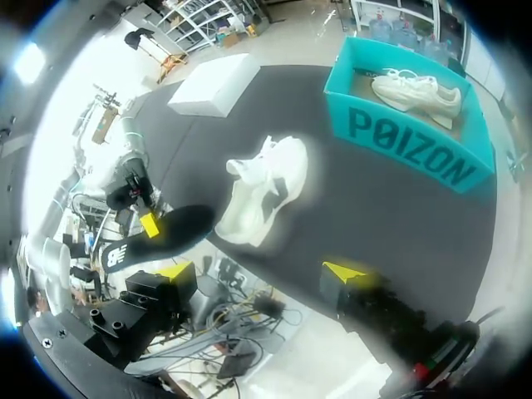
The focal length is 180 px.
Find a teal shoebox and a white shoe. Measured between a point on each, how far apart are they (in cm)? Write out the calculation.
Teal shoebox: at (353, 112), depth ≈ 27.6 cm
White shoe: at (270, 182), depth ≈ 36.1 cm
Difference across the image ≈ 21.0 cm
Depth difference = 36.1 − 27.6 = 8.5 cm
Distance = √(difference across the image² + depth difference²) = √(21.0² + 8.5²) = 22.7 cm
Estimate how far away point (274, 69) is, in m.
0.556
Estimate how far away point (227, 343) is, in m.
0.947
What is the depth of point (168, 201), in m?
0.640
